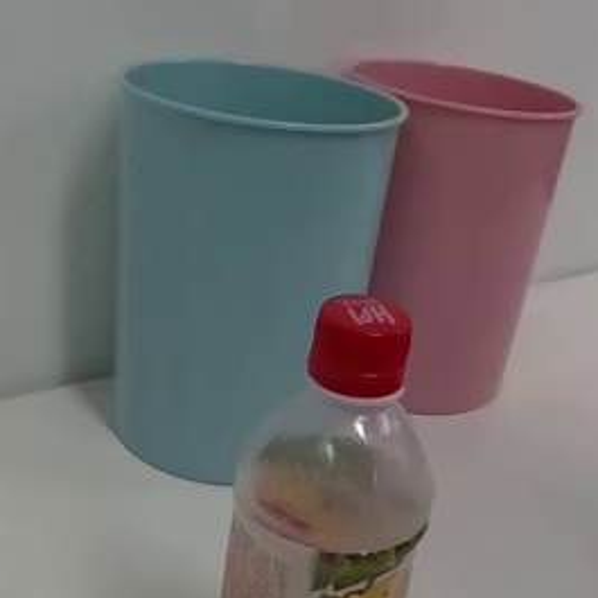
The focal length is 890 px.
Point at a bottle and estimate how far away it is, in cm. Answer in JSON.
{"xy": [328, 522], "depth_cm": 27.8}
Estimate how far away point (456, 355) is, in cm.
62.2
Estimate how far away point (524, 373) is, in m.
0.721
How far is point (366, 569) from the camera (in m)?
0.284
